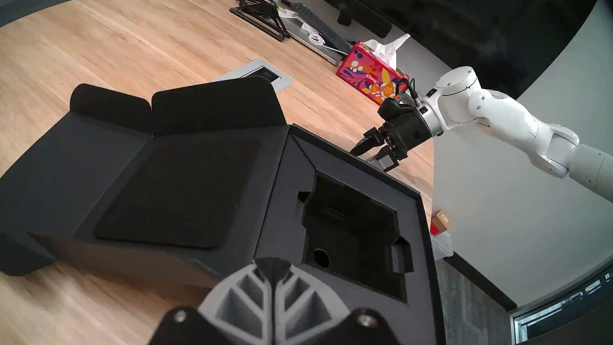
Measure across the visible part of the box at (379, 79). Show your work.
Actual size ≈ 23.9 cm
Endpoints: (346, 56), (403, 97)
Size in pixels = √((403 - 346)² + (97 - 56)²) = 70 px
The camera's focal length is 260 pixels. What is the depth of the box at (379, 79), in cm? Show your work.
Depth = focal length × actual size / size in pixels = 260 × 23.9 / 70 = 88.8 cm
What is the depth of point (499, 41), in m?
0.831
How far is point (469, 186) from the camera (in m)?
1.381
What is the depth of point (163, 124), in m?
0.352
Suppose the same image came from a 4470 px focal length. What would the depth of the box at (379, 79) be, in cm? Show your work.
Depth = focal length × actual size / size in pixels = 4470 × 23.9 / 70 = 1526.2 cm
